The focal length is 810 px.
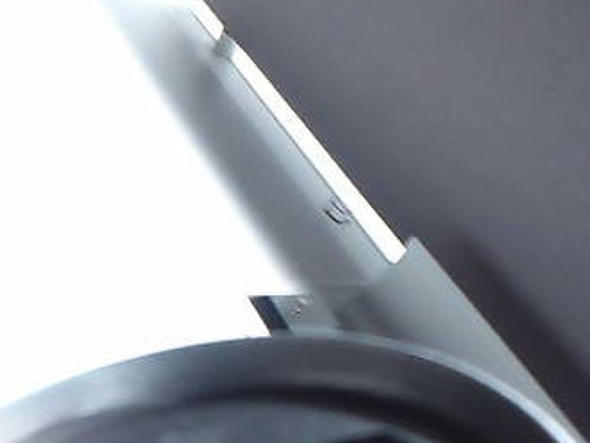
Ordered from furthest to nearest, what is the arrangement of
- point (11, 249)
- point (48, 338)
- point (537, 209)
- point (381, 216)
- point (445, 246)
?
point (381, 216), point (445, 246), point (537, 209), point (11, 249), point (48, 338)

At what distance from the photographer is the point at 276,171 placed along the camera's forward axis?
595 mm

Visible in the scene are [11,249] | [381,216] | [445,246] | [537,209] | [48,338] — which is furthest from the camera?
[381,216]

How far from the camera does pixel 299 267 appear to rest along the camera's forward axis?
504 millimetres

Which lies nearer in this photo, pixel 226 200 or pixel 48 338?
pixel 48 338

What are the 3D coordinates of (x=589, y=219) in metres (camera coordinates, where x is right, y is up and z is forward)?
(0.159, 0.002, 0.424)

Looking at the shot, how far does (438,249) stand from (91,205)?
8.16 inches

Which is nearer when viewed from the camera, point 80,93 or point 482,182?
point 482,182

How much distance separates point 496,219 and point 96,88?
11.26 inches

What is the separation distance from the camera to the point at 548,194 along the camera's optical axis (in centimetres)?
44.6

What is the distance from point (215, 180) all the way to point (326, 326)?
0.138m

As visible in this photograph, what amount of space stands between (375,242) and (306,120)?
12.1 centimetres

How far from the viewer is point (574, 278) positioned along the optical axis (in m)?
0.427

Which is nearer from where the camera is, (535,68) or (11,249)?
(11,249)

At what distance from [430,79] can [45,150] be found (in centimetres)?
23.6

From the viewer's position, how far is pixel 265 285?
470mm

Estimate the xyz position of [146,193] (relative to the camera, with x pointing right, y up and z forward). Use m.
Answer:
(-0.087, 0.016, 0.496)

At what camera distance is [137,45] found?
0.667 m

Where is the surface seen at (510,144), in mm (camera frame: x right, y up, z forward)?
(127, 45, 470)

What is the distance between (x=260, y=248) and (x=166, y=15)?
1.073ft

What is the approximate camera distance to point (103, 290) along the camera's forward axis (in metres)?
0.406

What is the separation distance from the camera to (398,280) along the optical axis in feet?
1.576

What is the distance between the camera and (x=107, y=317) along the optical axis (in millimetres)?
391
